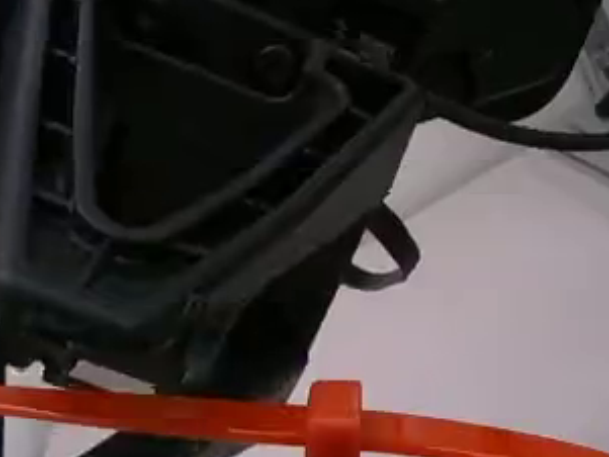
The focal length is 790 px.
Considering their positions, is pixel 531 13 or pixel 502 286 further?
pixel 502 286

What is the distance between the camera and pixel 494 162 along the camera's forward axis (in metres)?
0.928

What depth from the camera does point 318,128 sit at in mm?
118

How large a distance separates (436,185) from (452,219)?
0.207 ft

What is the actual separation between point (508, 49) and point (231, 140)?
122 millimetres

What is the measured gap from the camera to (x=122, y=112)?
121 mm

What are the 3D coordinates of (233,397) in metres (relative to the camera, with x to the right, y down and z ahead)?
(-0.012, 0.028, 0.134)

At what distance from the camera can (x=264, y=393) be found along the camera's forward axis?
5.45 inches

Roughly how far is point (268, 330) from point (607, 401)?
451mm

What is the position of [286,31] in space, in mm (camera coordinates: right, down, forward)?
(-3, -31, 126)

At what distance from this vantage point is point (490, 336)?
66.2 centimetres

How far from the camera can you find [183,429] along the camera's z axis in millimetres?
98

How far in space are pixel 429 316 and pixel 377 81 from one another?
2.059ft

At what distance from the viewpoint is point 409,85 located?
124 millimetres

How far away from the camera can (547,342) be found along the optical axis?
614mm

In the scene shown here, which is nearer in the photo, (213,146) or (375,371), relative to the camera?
(213,146)

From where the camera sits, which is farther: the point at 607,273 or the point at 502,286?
the point at 502,286

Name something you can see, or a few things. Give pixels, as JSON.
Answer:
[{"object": "tie", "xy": [332, 429]}]
